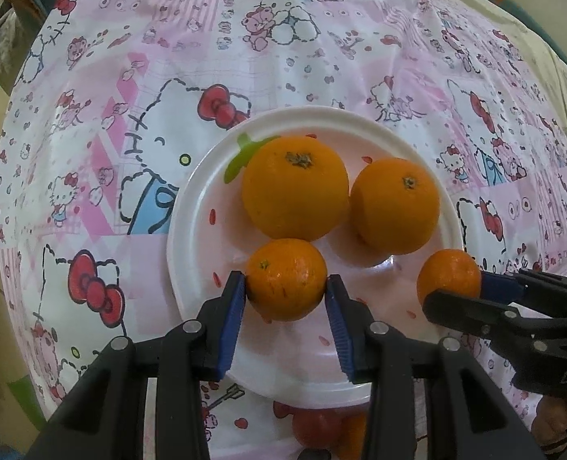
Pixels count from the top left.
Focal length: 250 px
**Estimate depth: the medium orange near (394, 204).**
Approx. 5.1 in

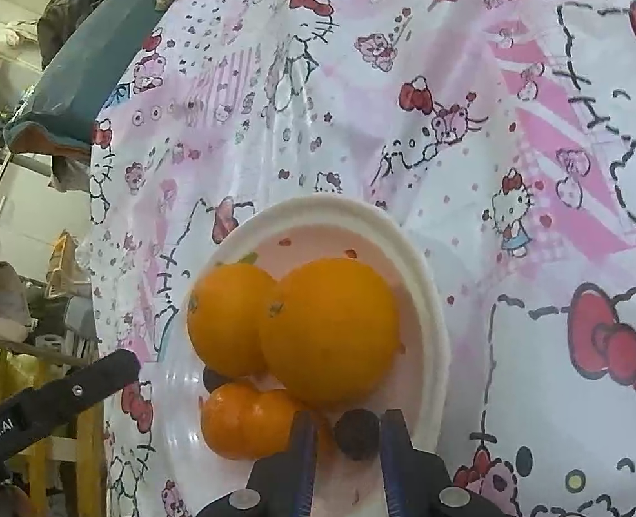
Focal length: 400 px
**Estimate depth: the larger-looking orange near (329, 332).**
Approx. 5.9 in

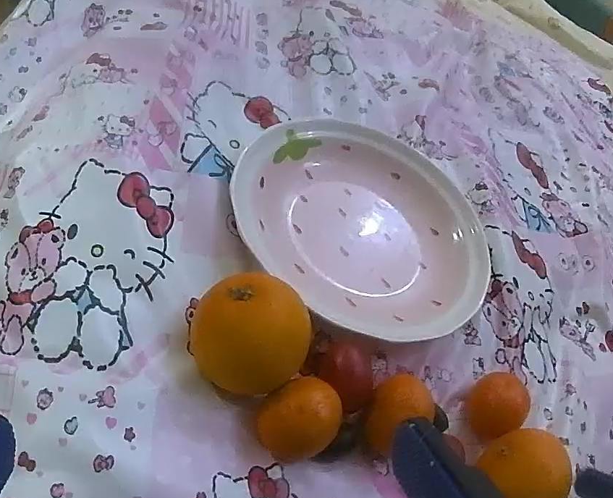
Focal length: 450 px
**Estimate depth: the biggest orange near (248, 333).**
Approx. 7.9 in

